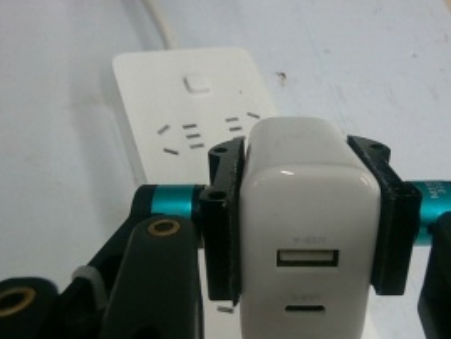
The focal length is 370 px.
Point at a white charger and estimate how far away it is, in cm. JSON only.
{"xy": [309, 240], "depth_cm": 8.6}
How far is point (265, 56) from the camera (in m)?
0.282
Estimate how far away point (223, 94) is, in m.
0.214
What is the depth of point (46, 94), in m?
0.210
